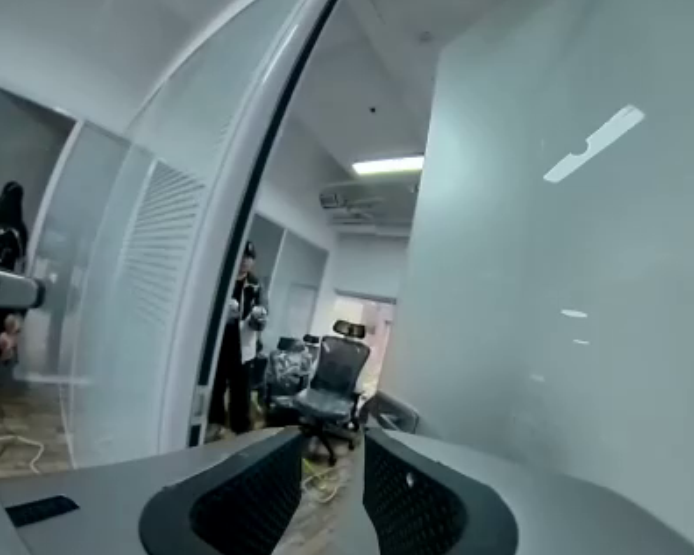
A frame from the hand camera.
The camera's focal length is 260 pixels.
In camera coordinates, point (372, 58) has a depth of 225.9 cm.
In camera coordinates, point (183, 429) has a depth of 35.2 cm.
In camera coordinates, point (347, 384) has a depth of 232.5 cm.
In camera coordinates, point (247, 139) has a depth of 41.8 cm.
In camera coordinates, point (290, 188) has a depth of 364.1 cm.
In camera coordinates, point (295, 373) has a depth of 253.5 cm.
